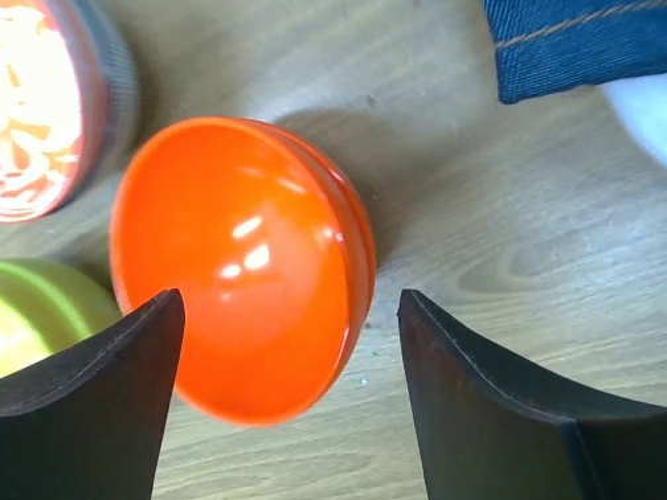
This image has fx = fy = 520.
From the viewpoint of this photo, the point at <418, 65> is 0.226 meters away.
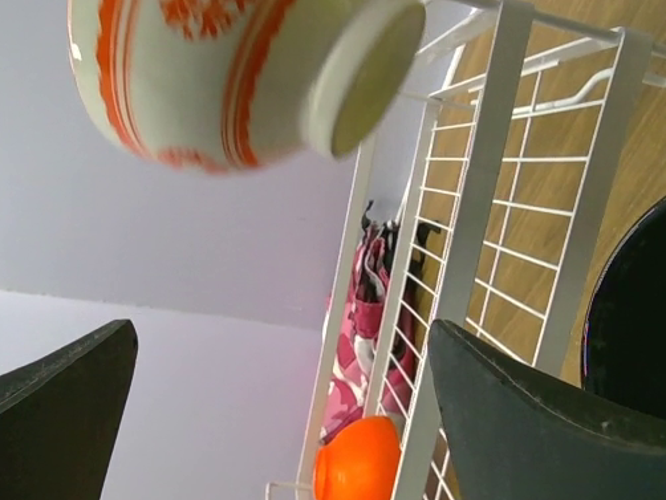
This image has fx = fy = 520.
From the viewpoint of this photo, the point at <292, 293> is 0.829 meters away.
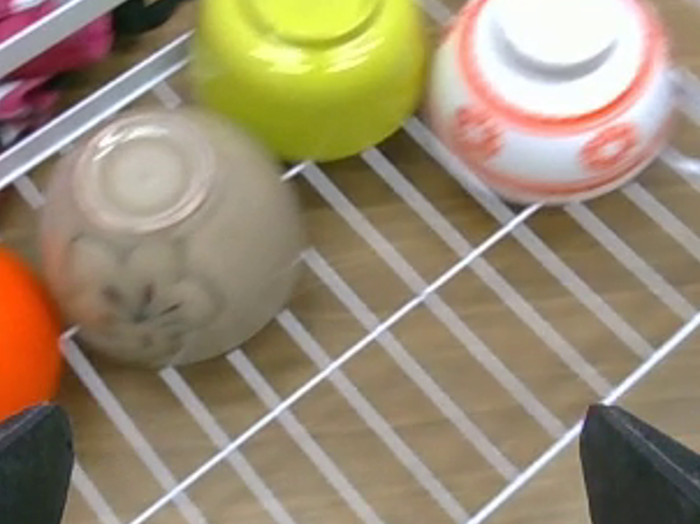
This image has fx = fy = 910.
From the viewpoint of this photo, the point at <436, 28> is 0.505 meters away.
